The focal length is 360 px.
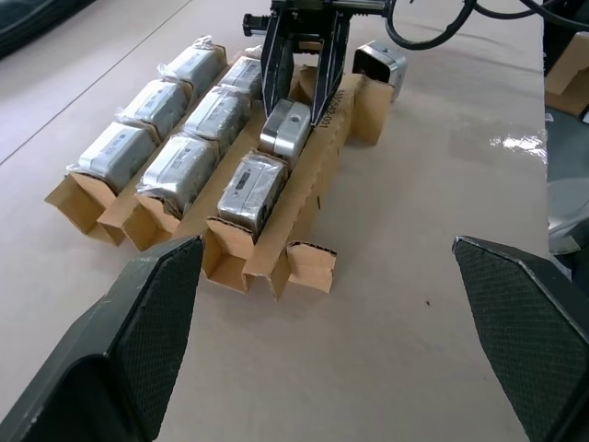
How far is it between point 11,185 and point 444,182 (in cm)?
29.8

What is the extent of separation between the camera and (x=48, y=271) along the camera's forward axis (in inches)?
8.17

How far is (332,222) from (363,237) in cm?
2.2

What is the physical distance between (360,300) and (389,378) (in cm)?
4.2

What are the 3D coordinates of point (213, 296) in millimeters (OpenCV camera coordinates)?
(-46, 41, 203)

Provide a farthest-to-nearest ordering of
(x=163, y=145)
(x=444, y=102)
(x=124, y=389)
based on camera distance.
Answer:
1. (x=444, y=102)
2. (x=163, y=145)
3. (x=124, y=389)

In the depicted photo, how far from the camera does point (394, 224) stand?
23.4 cm

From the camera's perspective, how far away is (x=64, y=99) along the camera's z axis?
0.979 feet

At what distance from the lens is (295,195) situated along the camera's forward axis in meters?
0.20

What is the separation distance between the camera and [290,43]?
240 millimetres

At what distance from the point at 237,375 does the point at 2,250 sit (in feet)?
0.53

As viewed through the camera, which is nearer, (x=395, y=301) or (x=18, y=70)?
(x=395, y=301)

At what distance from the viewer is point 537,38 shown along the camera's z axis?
36.8cm

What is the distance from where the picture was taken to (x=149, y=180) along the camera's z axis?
19.8 cm

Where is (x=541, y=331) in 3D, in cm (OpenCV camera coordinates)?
(4.6, 2.0, 6.7)

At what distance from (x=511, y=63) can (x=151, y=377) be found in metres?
0.41

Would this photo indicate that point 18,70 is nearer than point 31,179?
No

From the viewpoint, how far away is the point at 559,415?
0.205 ft

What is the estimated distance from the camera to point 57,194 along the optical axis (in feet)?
0.68

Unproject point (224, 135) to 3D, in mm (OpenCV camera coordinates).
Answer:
(-44, -55, 225)

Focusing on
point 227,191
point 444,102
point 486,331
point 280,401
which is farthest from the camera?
point 444,102

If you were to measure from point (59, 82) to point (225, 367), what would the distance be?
293 millimetres
